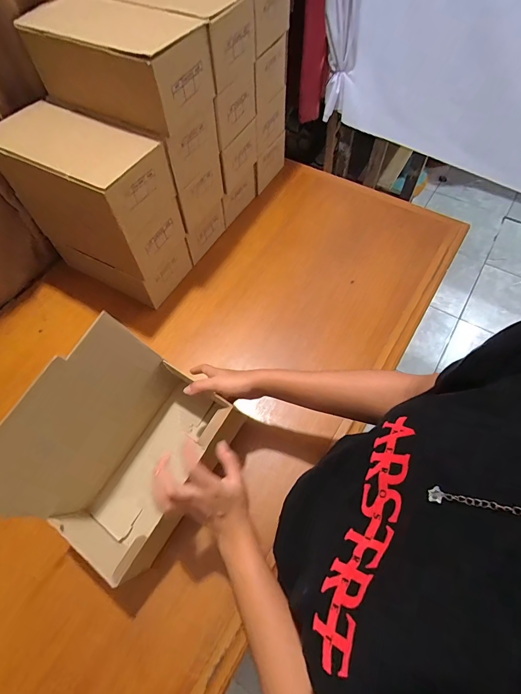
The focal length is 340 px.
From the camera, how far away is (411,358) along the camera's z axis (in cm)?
148.4

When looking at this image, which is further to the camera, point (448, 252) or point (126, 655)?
point (448, 252)

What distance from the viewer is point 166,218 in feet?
2.074

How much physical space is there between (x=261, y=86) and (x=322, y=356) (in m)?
0.553

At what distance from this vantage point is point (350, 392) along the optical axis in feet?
1.458

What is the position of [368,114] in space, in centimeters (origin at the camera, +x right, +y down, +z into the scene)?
(31.7, -68.4, 103.7)

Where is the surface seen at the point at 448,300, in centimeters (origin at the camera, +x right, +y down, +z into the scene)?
(86.5, -21.5, 161.2)

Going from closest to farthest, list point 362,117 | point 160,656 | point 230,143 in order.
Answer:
1. point 160,656
2. point 230,143
3. point 362,117

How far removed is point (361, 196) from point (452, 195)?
1.360 m

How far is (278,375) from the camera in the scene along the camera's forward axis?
19.07 inches

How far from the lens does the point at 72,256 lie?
73.0 cm

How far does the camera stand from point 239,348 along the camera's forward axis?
2.330 ft

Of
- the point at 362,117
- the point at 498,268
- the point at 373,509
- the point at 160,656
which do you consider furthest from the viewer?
the point at 498,268

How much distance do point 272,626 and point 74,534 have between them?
0.944 feet

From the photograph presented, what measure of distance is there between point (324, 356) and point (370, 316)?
13.8 centimetres

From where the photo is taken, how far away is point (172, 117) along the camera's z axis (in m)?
0.525

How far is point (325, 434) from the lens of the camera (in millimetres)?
600

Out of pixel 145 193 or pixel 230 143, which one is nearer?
pixel 145 193

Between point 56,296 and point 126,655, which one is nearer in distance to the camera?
point 126,655

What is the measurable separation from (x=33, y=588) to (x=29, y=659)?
0.279ft

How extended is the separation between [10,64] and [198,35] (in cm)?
32.2

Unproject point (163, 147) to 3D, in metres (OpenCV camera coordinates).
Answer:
(-0.152, -0.310, 0.539)

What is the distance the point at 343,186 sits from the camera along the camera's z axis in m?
0.887
